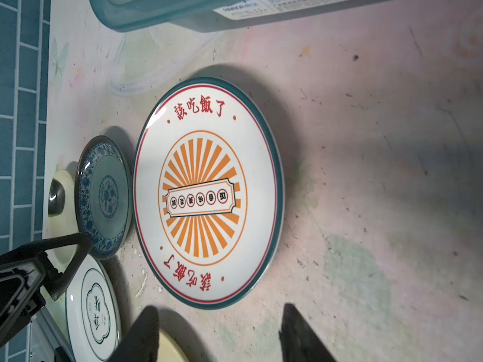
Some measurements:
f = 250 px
The side-to-side move that centers the gripper on the lettered plate seen at (207, 181) is 0.5cm left.
The left/right gap between the gripper fingers and the white plate seen at (91, 304) measures 18.3cm left.
For the fingertips to be even with the white plate seen at (91, 304), the arm must advance 19.1cm.
